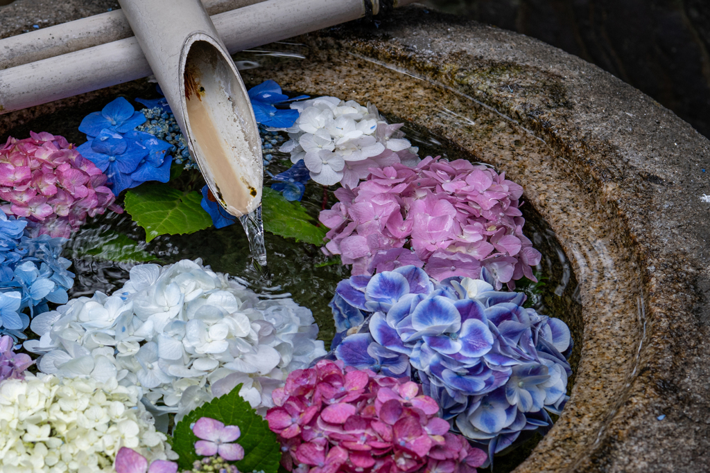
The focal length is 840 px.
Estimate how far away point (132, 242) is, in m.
0.660
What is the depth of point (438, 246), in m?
0.583
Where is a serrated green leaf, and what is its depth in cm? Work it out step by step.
Location: (166, 210)
Opposite edges: (124, 201), (211, 220)
Apparent size = sqrt((211 - 124)**2 + (220 - 201)**2) = 89 px
Actual size ~ 7.0 cm
Distance = focal length * actual size / apparent size = 840 * 7.0 / 89 = 66.1 cm
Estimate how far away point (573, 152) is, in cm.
65.1
